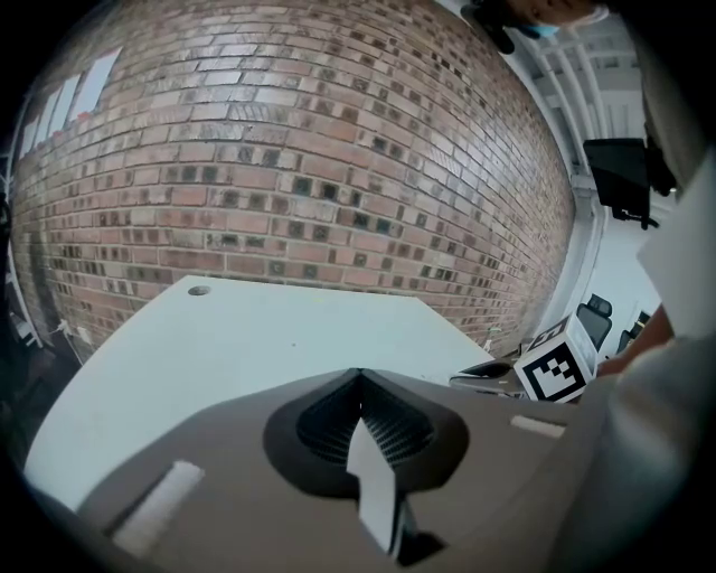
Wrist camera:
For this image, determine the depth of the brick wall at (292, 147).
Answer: 35.7 cm.
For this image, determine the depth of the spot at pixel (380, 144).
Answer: 41.7 cm.
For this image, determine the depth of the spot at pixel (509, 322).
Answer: 118.2 cm.
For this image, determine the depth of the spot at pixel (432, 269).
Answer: 65.2 cm.
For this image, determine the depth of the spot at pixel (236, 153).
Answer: 31.7 cm.
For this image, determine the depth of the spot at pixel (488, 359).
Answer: 33.3 cm.
